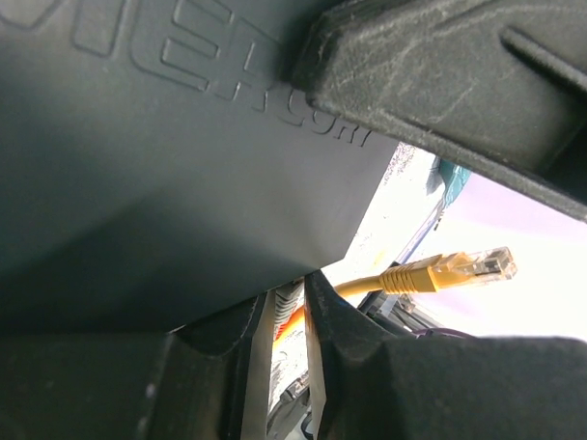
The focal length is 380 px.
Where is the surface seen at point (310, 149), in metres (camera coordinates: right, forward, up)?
(0.004, 0.092, 0.017)

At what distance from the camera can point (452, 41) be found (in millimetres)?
68

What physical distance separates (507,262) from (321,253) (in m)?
0.06

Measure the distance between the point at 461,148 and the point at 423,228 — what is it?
48.4 cm

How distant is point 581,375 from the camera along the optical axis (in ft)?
0.10

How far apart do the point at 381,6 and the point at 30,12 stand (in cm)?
5.2

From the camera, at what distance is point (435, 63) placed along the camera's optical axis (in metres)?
0.07

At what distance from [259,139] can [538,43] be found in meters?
0.06

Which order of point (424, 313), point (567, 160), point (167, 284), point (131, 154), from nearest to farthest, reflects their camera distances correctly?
point (131, 154) → point (167, 284) → point (567, 160) → point (424, 313)

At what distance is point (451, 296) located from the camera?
0.69m

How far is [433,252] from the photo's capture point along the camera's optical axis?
0.68 m

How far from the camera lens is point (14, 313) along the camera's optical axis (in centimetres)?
4.9

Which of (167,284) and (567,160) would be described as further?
(567,160)

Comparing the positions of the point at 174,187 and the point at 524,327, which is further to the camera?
the point at 524,327

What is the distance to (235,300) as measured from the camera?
9.5 cm

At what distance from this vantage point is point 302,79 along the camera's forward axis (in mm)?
70

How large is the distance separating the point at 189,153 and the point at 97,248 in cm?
2.0

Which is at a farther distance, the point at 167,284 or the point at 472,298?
the point at 472,298

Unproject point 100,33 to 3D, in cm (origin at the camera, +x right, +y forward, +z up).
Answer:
(-2.1, 4.1, 2.0)

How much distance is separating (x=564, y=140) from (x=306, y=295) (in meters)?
0.08

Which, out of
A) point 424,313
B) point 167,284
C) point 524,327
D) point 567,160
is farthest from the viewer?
point 424,313

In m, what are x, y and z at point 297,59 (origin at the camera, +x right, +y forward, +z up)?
(0.001, 0.071, 0.030)

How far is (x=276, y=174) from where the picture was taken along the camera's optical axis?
8.5 centimetres
